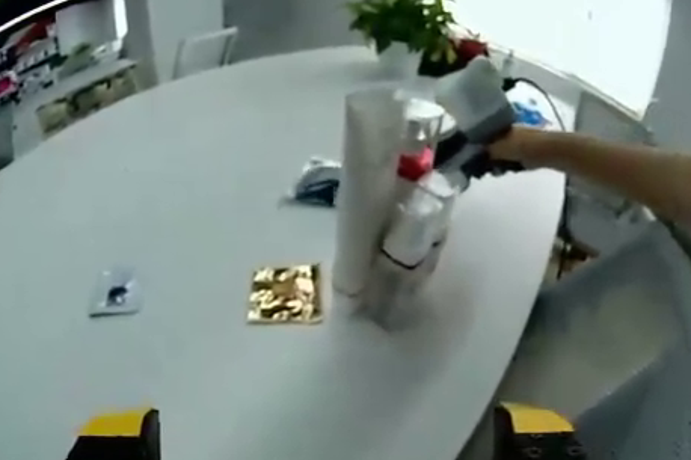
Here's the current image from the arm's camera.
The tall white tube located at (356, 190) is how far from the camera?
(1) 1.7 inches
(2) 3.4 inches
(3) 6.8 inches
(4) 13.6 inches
3
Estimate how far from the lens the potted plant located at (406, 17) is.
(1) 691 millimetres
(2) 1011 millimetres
1
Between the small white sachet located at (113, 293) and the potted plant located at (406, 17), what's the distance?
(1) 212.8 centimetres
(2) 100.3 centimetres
2
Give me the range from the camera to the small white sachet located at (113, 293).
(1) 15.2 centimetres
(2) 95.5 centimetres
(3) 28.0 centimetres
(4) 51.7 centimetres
3
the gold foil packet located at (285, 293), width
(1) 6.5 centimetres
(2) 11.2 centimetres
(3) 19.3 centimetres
1
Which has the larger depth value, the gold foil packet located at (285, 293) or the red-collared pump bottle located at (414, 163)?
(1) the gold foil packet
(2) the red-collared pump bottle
1
